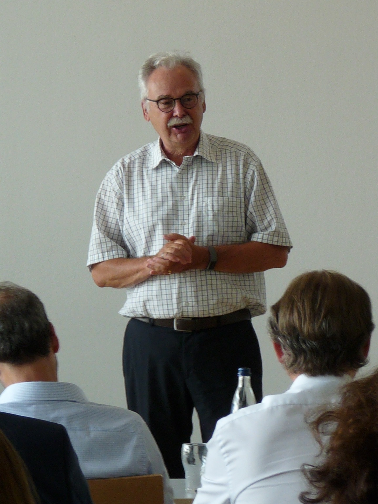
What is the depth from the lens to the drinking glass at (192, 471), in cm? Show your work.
Opposite edges: (193, 443), (194, 492)
Physical span across the view ≈ 11.5 cm
Apparent span = √((194 − 193)² + (492 − 443)²) = 49 px
Focal length ≈ 2230 px
Depth = focal length × physical span ÷ apparent span = 2230 × 11.5 ÷ 49 = 523.4 cm
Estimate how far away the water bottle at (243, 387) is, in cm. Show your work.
Opposite edges: (242, 367), (235, 412)
Physical span across the view ≈ 10.9 cm
Apparent span = √((242 − 235)² + (412 − 367)²) = 46 px
Depth = focal length × physical span ÷ apparent span = 2230 × 10.9 ÷ 46 = 528.4 cm
